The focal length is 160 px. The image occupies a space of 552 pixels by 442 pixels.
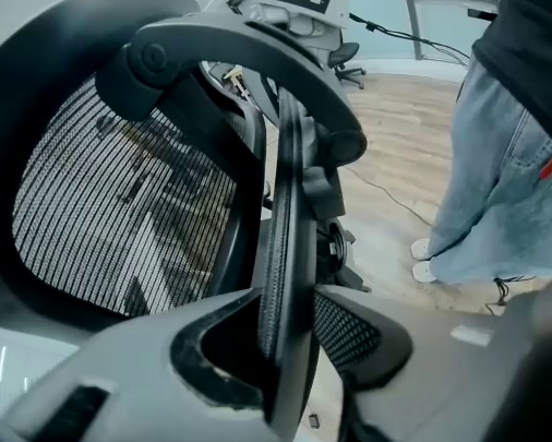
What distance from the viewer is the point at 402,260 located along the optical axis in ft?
2.673

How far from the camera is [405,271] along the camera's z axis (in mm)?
782

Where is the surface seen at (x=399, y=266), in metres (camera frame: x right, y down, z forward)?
(0.714, 0.276, 0.808)

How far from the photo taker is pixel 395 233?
0.895 m

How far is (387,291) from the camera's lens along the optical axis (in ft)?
2.588

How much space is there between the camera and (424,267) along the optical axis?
728mm

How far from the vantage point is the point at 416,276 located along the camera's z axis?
73.5 centimetres

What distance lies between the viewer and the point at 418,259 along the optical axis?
2.509 feet

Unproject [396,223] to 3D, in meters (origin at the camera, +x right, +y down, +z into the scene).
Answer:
(0.771, 0.023, 0.914)

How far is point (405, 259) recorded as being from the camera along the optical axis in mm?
807

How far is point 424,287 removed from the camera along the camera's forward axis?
27.20 inches
